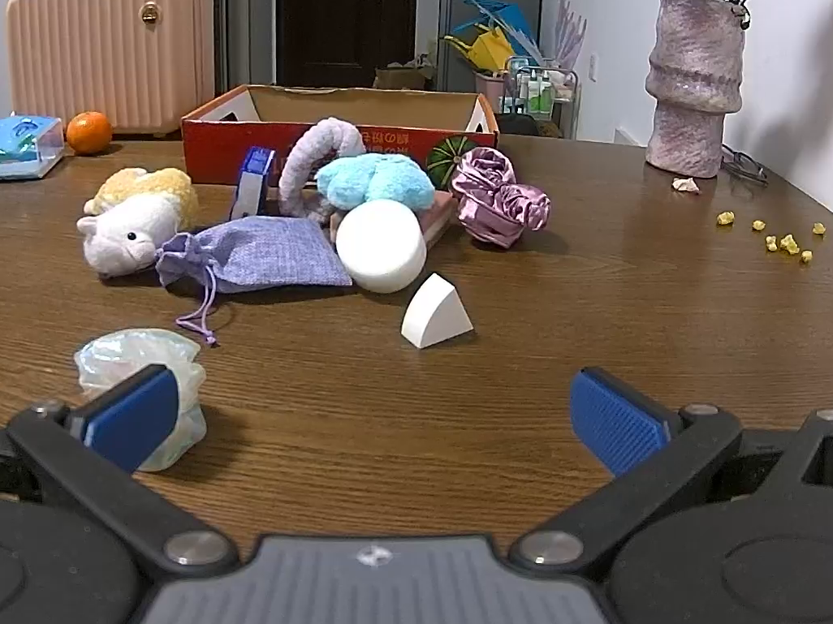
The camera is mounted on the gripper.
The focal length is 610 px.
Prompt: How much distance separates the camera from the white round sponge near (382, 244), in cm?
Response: Roughly 40.3 centimeters from the viewpoint.

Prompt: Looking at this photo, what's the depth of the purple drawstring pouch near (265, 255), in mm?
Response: Somewhere near 410 millimeters.

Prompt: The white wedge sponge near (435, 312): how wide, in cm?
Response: About 4.0 centimeters.

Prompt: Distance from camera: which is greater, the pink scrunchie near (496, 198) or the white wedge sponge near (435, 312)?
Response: That would be the pink scrunchie.

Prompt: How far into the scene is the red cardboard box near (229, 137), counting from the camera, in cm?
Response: 60.3 centimeters or so.

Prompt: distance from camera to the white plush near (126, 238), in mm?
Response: 414 millimeters from the camera.

